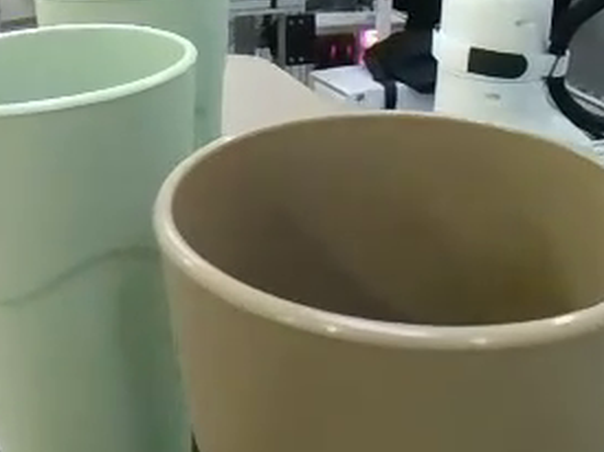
### camera to pixel (172, 88) distance pls
Answer in inches.
7.8in

### Give the depth of pixel (420, 44) relative to the camera. Answer in inches.
89.0in

### Find the distance between pixel (36, 330) and pixel (451, 218). Answer in inches.
4.4in

### Would you say pixel (42, 194) lies more than 4.8in from where the camera is?
yes

### how much deeper in the frame is pixel (306, 18) than pixel (36, 330)
Answer in inches.
78.2in

